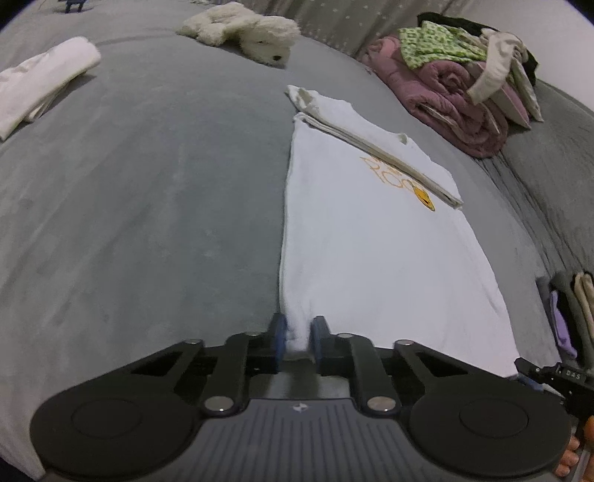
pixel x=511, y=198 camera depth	0.82 m
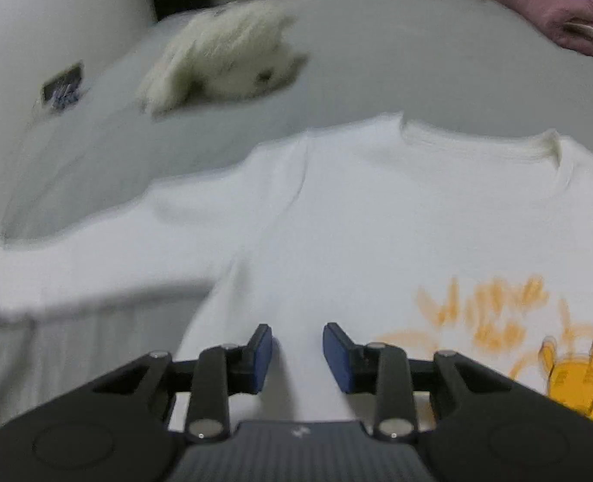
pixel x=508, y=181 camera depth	0.20 m
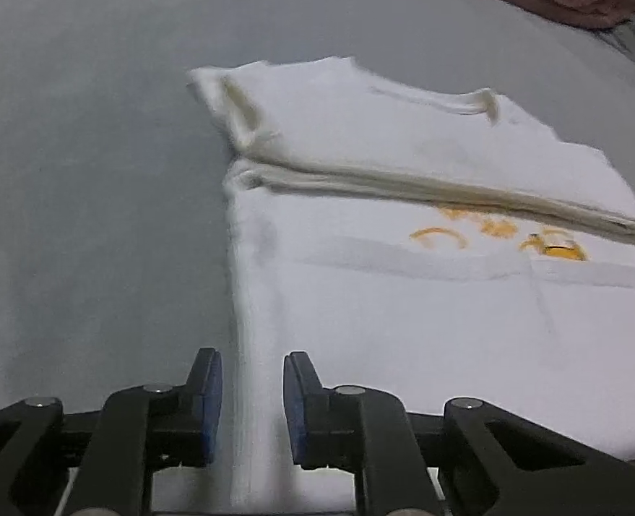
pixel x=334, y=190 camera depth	0.30 m
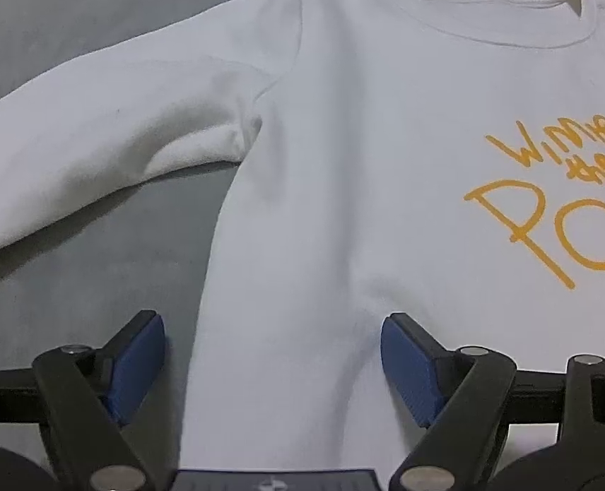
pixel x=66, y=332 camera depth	0.16 m
